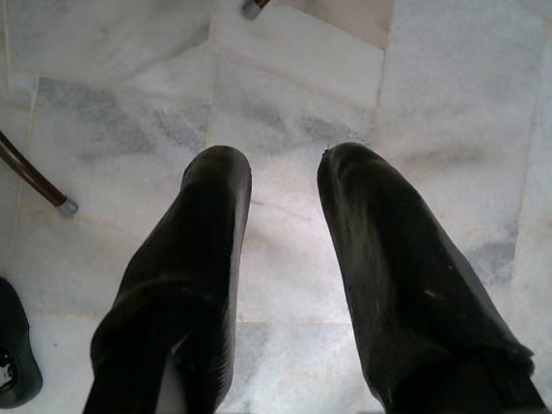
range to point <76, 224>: 62 centimeters.
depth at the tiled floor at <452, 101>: 74 centimeters.
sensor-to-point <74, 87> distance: 63 centimeters.
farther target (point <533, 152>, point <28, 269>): Point <533, 152>.
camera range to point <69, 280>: 62 centimeters.
